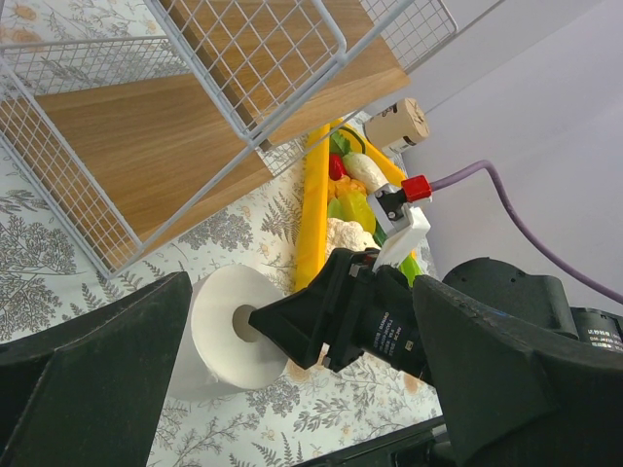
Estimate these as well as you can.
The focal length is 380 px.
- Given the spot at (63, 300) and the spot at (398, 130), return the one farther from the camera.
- The spot at (398, 130)
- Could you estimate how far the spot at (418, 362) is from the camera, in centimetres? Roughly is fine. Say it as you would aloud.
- Twenty-seven centimetres
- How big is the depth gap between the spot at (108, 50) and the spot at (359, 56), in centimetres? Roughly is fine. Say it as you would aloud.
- Twelve centimetres
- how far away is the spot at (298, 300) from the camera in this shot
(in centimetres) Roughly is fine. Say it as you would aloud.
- Thirty-two centimetres
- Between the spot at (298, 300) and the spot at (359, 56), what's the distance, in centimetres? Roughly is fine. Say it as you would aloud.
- Twenty-three centimetres
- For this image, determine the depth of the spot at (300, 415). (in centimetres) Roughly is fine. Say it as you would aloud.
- Forty-seven centimetres
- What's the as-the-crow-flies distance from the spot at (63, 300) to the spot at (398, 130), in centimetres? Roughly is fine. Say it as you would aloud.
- Seventy-four centimetres
